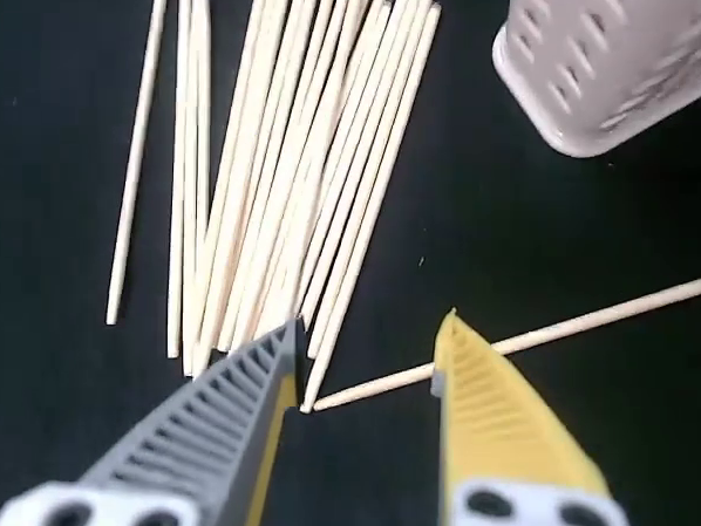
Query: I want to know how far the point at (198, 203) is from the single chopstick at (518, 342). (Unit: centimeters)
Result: Close to 16.0 cm.
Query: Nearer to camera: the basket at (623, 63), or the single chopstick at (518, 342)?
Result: I'd say the basket.
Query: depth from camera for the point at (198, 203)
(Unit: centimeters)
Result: Roughly 25.7 cm from the viewpoint.
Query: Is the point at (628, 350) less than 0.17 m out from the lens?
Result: no
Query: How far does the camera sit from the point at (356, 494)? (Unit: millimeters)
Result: About 234 mm.
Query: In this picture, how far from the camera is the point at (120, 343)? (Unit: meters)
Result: That's 0.260 m.
